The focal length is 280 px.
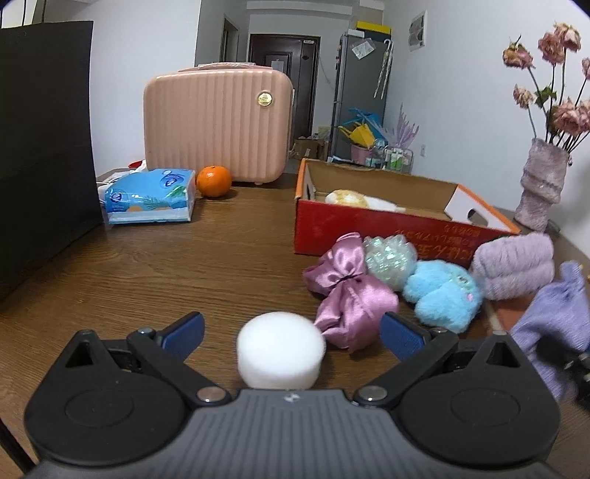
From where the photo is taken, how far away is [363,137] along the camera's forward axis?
95.63 inches

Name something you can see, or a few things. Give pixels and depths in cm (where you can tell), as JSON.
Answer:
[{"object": "white sponge", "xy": [280, 348], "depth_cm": 16.9}, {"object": "plush toy", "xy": [354, 199]}]

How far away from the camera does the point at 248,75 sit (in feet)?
1.39

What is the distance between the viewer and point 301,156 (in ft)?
13.50

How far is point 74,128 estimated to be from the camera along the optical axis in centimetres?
26.0

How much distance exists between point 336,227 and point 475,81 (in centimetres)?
140.5

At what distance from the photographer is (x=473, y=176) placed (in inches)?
44.33

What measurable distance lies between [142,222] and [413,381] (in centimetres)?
40.8

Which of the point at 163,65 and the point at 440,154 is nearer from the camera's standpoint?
the point at 440,154

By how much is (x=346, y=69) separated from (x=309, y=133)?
2008 millimetres

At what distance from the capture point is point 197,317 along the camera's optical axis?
12.8cm

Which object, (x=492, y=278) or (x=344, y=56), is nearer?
(x=492, y=278)

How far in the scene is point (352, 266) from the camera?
0.23 m

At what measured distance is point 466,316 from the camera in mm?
208

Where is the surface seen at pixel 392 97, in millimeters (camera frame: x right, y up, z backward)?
(1008, 1530, -2395)

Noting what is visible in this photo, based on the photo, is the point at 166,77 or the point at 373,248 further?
the point at 166,77

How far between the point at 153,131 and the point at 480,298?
0.60 meters

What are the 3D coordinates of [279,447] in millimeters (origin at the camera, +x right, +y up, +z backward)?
(-3, -39, -43)
